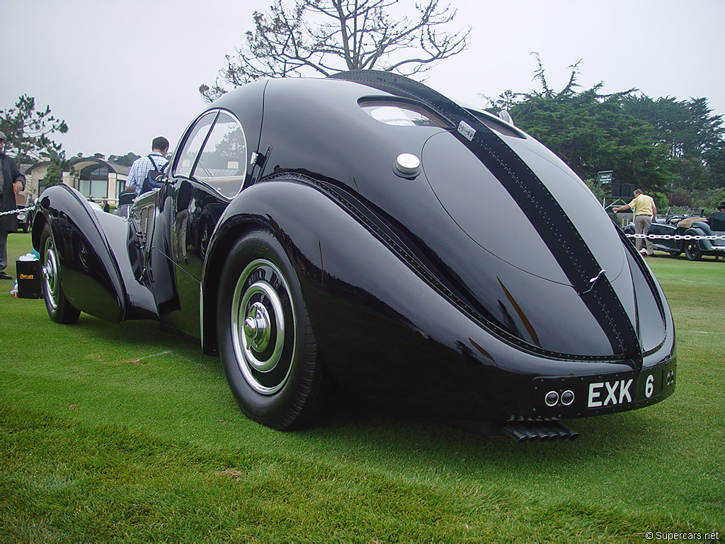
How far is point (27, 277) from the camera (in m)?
5.699
